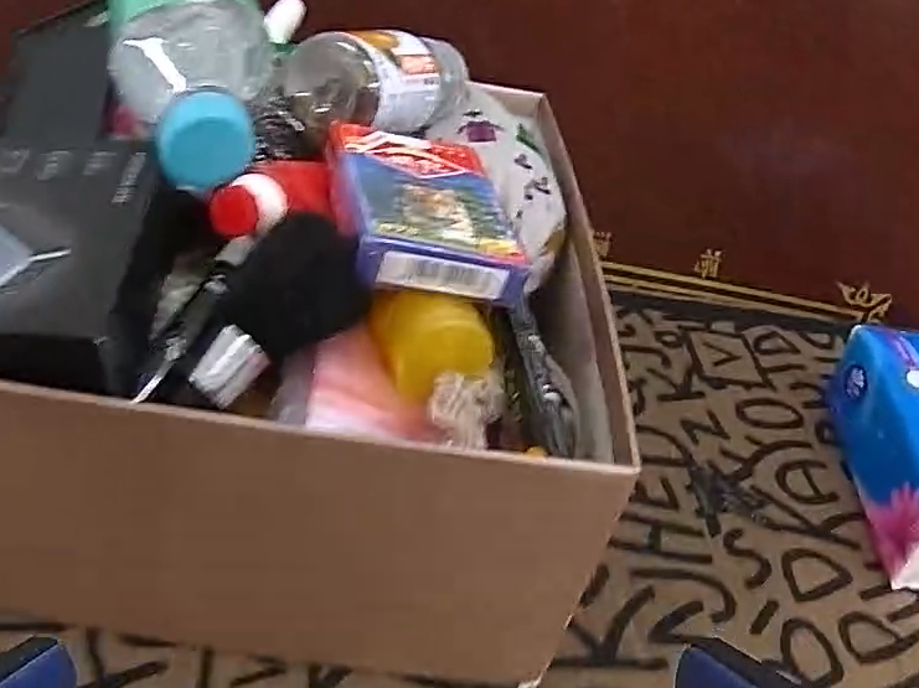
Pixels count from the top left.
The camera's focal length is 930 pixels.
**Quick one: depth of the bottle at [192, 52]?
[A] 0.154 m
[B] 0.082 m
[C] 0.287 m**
C

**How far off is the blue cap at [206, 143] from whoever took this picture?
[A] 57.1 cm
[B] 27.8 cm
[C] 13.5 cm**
B

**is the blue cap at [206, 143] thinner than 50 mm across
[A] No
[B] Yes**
B

